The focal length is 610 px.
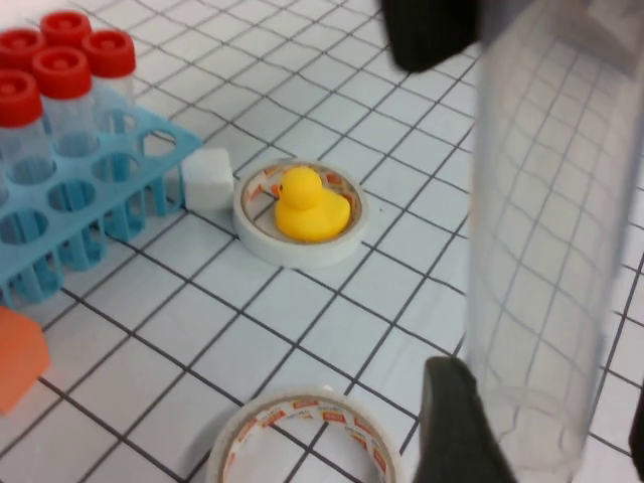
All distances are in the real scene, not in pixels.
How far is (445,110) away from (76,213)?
13.95 inches

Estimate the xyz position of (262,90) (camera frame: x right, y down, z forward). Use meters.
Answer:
(-0.058, -0.146, 0.566)

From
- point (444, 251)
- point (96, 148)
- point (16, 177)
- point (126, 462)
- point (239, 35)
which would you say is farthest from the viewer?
point (239, 35)

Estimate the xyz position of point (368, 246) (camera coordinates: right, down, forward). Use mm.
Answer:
(31, -2, 431)

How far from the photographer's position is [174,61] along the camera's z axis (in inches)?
23.22

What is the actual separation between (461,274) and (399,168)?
0.120 metres

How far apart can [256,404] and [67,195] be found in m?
0.176

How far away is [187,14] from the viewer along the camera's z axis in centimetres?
66.4

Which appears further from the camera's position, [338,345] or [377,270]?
[377,270]

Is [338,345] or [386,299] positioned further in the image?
[386,299]

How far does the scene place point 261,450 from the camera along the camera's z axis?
1.031 ft

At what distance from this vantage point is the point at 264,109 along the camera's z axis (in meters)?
0.545

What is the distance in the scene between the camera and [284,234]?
421 mm

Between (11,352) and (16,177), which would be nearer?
(11,352)

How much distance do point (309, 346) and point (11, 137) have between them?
0.204 meters

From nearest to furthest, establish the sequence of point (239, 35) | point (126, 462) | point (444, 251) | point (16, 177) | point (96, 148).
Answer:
1. point (126, 462)
2. point (16, 177)
3. point (96, 148)
4. point (444, 251)
5. point (239, 35)

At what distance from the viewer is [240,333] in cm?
36.7

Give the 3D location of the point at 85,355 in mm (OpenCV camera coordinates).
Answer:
(-134, 60, 345)

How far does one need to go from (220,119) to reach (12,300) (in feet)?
0.770

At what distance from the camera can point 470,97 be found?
0.593 m

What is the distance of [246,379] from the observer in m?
0.344

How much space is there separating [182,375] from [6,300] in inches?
4.13

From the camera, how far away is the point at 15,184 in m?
0.361
